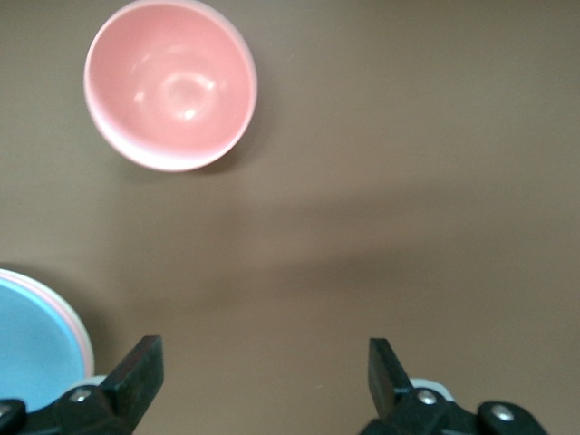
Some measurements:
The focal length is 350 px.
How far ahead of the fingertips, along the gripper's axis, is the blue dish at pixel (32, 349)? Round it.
17 cm
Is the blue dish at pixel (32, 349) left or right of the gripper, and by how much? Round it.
24 cm left
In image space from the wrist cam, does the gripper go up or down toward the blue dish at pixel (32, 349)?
down
